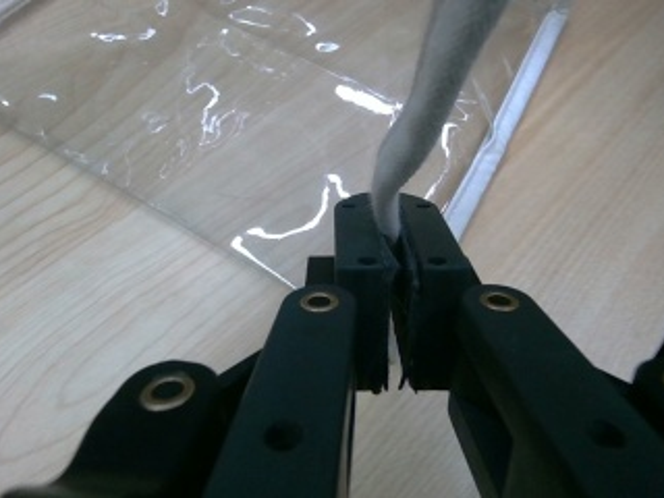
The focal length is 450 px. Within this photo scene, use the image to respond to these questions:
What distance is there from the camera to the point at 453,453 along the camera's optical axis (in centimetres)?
13.6

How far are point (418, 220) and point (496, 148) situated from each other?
11.1cm

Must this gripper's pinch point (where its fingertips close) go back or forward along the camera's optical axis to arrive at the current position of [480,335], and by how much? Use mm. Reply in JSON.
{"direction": "back", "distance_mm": 38}

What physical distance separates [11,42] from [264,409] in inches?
9.81

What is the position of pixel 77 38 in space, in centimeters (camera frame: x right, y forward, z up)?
(-12.2, 22.2, 10.2)

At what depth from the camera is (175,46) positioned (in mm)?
219

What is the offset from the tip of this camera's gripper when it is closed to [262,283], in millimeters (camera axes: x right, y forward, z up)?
(-35, 56, -17)

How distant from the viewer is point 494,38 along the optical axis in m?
0.221

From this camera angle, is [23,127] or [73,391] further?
[23,127]

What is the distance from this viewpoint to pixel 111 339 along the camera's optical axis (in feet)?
0.507

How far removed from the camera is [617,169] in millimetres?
184

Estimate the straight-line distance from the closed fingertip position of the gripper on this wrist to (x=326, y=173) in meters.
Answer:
0.083

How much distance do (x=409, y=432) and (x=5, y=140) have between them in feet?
0.650

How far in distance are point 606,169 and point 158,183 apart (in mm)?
186

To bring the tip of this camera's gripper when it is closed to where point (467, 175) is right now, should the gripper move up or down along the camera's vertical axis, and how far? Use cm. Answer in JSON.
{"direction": "up", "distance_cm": 2.6}

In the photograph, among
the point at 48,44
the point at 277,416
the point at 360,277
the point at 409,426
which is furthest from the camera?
the point at 48,44

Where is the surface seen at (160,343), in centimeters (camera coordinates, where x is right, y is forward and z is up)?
(-5.7, 15.4, -3.2)

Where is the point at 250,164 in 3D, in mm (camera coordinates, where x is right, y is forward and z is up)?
(-33, 187, 34)

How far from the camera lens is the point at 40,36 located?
223mm

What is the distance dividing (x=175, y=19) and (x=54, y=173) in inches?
3.93

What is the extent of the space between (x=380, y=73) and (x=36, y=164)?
0.152 meters

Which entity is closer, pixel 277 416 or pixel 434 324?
pixel 277 416

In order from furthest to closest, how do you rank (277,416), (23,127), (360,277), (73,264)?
(23,127) → (73,264) → (360,277) → (277,416)

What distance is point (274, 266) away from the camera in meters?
0.166

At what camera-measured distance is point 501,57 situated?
21.5 centimetres

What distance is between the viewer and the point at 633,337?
15.1cm

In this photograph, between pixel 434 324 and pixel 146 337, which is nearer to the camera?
pixel 434 324
